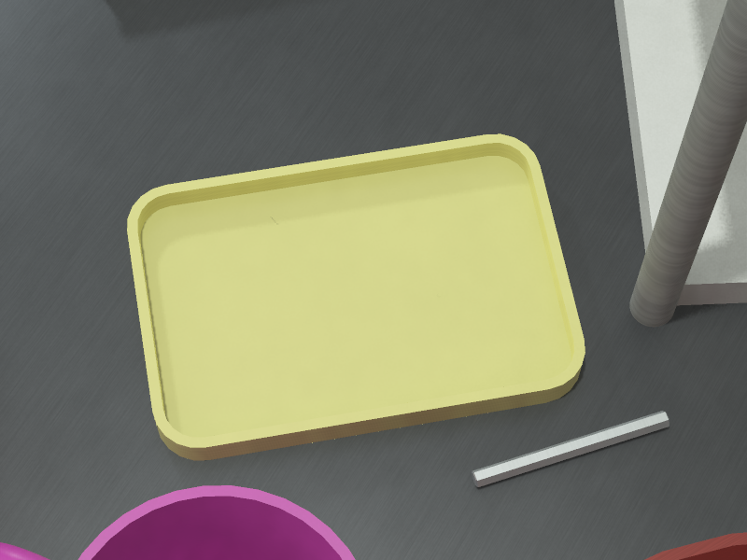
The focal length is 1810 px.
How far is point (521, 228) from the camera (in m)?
0.60
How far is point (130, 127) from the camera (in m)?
0.62
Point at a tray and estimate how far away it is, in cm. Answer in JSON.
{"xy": [351, 296], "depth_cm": 59.1}
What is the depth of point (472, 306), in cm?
59.0
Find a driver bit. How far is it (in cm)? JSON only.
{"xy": [570, 448], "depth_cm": 56.7}
